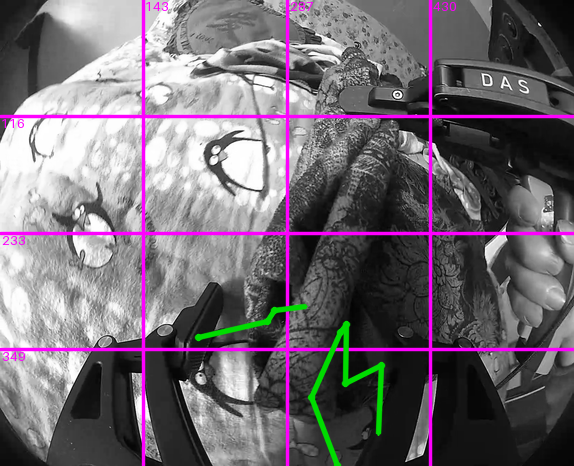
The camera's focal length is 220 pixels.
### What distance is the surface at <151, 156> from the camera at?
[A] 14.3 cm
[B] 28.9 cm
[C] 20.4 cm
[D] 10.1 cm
D

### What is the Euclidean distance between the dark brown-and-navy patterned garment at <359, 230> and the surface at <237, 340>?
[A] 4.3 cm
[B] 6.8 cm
B

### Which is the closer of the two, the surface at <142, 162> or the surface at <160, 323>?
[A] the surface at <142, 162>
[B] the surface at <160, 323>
B

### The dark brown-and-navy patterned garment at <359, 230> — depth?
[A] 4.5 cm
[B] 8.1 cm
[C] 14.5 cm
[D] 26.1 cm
B

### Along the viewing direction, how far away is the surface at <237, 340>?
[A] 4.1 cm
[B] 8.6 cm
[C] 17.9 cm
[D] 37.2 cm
B

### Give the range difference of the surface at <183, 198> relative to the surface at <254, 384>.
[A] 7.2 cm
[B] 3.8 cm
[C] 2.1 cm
C

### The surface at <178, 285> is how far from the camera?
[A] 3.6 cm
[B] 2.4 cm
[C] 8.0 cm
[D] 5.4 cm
C

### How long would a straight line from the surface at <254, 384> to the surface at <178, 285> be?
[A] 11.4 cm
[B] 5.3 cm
B

